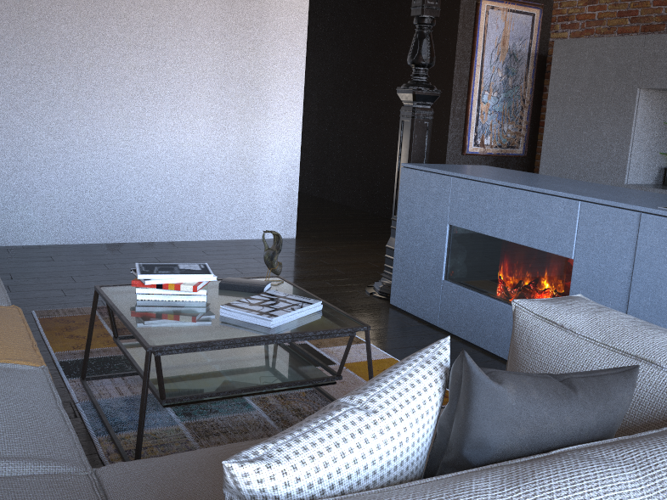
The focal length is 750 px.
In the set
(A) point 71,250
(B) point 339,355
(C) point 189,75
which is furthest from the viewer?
(C) point 189,75

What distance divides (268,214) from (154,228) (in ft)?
3.14

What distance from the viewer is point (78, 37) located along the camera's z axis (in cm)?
533

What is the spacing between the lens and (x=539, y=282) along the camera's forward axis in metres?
3.35

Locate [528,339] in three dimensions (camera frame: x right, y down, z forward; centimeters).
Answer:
(51, 23, 196)

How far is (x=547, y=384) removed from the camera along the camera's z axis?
123 centimetres

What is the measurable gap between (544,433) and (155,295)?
1.81 m

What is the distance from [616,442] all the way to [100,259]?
446 cm

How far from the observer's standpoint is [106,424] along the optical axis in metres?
2.55

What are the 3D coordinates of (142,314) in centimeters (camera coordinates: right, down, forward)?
(-64, 22, 253)

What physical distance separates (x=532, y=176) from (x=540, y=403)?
287 centimetres

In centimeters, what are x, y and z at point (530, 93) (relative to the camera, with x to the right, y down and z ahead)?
(192, -152, 727)

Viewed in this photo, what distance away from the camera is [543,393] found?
120 cm

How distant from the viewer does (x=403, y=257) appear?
4278 millimetres

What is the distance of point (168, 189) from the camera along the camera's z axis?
19.2 ft

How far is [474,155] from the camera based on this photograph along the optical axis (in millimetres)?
7163

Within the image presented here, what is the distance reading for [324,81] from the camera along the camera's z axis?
9.10 m

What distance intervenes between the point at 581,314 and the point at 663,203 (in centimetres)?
133

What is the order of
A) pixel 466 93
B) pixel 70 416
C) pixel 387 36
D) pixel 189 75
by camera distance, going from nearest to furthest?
pixel 70 416
pixel 189 75
pixel 466 93
pixel 387 36

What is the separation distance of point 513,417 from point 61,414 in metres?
1.17

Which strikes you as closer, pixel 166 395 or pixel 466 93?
pixel 166 395

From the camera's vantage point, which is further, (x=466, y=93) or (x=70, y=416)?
(x=466, y=93)

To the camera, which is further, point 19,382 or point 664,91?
point 664,91
